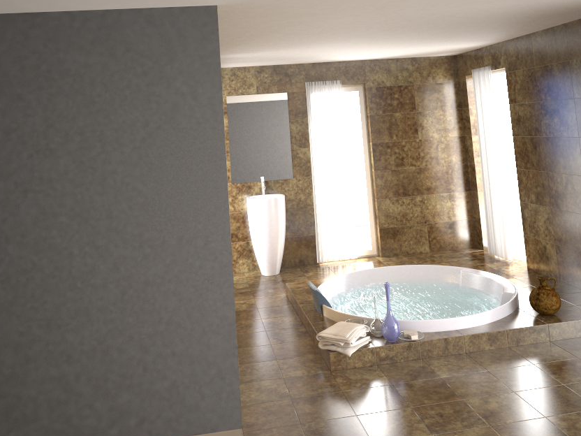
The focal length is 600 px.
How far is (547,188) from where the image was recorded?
6292 mm

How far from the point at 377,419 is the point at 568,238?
10.6 ft

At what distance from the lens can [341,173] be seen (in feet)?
25.3

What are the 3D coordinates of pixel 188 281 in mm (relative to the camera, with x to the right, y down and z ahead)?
(-603, 355, 3759)

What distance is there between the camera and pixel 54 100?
137 inches

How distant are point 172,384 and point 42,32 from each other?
2184 millimetres

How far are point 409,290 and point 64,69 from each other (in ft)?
12.9

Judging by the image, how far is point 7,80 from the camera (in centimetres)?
343

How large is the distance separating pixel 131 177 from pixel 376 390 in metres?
2.08

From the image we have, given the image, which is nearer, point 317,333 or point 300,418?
point 300,418

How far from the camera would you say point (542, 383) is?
422cm

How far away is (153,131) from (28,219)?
2.79 feet

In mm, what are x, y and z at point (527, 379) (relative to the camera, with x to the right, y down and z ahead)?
(1516, 992, 4277)

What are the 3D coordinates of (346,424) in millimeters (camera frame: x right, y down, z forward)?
(320, 1137, 3879)

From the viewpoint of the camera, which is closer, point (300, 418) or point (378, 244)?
point (300, 418)

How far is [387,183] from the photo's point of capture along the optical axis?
25.8 ft

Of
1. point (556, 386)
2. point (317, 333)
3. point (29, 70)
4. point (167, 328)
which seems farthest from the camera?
point (317, 333)

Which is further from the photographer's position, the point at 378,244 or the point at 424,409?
the point at 378,244

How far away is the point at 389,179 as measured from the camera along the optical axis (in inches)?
310

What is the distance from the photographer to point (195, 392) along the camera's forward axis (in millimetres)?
3854

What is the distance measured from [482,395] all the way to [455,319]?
824mm

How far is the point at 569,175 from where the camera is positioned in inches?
232

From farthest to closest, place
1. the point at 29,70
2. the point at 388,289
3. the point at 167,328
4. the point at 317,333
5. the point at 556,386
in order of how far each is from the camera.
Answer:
the point at 317,333
the point at 388,289
the point at 556,386
the point at 167,328
the point at 29,70
